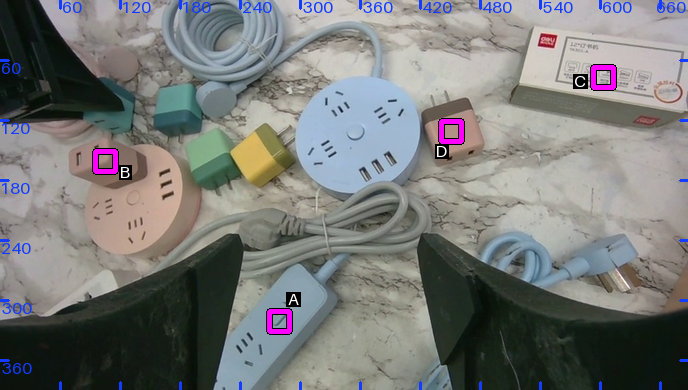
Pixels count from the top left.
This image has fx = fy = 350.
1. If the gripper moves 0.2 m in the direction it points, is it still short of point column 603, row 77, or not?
no
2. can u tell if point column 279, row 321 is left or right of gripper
left
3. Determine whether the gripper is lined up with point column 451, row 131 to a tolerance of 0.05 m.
no
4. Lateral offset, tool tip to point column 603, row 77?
0.203 m to the right
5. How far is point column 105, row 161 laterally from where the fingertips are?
0.193 m to the left
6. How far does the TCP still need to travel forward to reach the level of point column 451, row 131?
0.141 m
